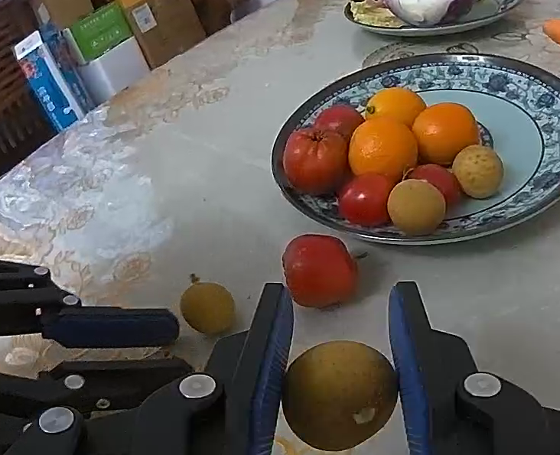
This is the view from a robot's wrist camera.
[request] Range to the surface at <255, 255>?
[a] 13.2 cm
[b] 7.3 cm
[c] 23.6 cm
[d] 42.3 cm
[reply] c
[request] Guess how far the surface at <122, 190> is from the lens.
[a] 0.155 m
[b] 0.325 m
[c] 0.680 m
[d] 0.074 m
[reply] b
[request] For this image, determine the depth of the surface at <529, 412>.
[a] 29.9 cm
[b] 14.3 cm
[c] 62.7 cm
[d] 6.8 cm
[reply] d
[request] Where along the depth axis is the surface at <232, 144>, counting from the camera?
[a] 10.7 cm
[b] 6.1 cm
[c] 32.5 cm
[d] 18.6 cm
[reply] c
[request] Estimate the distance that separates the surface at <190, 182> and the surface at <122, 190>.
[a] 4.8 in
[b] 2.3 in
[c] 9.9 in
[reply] b
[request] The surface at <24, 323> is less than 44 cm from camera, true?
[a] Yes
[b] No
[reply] a
